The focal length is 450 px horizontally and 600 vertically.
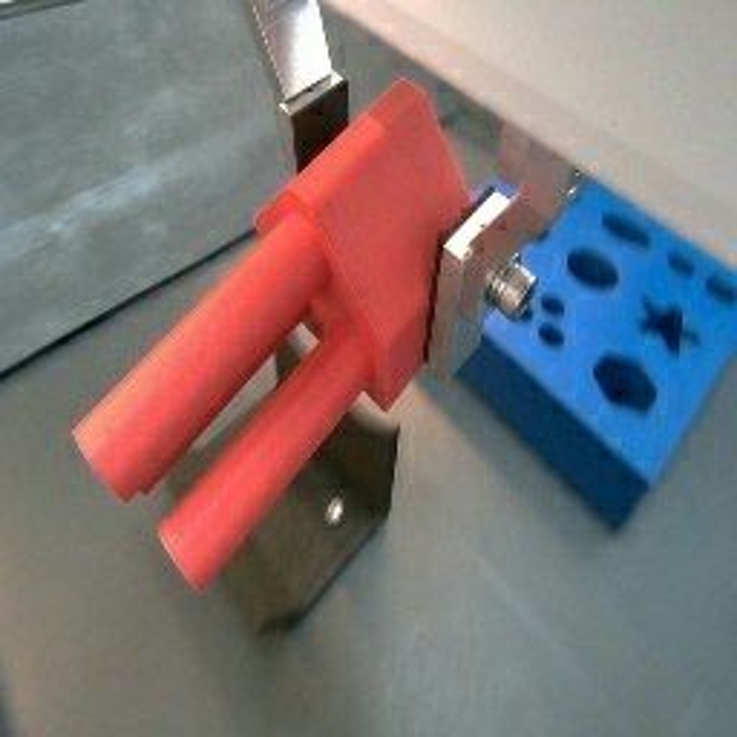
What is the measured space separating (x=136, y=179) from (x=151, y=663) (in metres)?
0.317

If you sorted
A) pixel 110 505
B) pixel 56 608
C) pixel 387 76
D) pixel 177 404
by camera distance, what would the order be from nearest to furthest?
pixel 177 404
pixel 56 608
pixel 110 505
pixel 387 76

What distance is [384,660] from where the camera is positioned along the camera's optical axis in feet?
0.859

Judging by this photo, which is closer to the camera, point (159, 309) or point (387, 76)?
point (159, 309)

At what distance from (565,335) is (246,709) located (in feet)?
0.934

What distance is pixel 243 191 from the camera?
466 mm

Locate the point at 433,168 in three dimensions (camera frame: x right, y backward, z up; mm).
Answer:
(19, -118, 40)

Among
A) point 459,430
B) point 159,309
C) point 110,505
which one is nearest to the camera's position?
point 110,505

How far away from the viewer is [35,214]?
0.376m

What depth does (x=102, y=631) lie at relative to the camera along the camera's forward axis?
265mm

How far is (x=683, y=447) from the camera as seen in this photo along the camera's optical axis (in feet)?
1.140

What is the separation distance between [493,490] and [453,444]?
3.9 cm

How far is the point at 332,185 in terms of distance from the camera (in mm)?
108

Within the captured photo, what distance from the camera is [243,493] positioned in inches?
4.19

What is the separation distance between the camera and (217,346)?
100 mm

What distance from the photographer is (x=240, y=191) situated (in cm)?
46.4

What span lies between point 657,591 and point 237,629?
267mm

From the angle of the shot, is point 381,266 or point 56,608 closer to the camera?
point 381,266

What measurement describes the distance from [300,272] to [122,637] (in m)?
0.243

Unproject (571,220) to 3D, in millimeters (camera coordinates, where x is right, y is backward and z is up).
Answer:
(197, -417, 104)

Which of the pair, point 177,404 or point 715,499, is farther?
point 715,499

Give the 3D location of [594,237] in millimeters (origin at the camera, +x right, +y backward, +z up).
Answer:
(212, -404, 89)

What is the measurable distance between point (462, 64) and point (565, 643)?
27.4 centimetres
